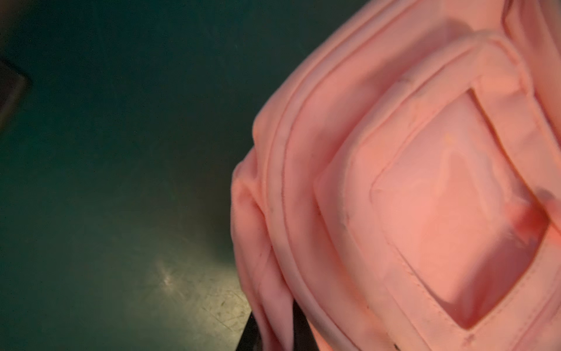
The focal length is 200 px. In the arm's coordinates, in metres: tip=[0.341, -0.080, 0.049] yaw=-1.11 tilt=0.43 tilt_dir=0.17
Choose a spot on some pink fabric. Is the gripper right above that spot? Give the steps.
Pink fabric: at (425, 182)
Where the gripper would land: (278, 291)
Gap right in the image ≈ 0.074 m
Gap up in the image ≈ 0.049 m
Image right, in the arm's axes = (cos(yaw), sin(yaw)) = (cos(-1.11), sin(-1.11)) = (0.445, -0.896)
Image up, in the arm's axes = (-sin(yaw), cos(yaw)) = (0.896, 0.445)
Move = gap right · image right + gap up · image up = 0.074 · (0.445, -0.896) + 0.049 · (0.896, 0.445) = (0.077, -0.044) m
Goal = tip + move = (0.341, -0.080) + (0.077, -0.044) = (0.418, -0.124) m
Length of the move = √(0.077² + (-0.044)²) = 0.089 m
Lined up (within 0.02 m)? 0.089 ≥ 0.02, so no
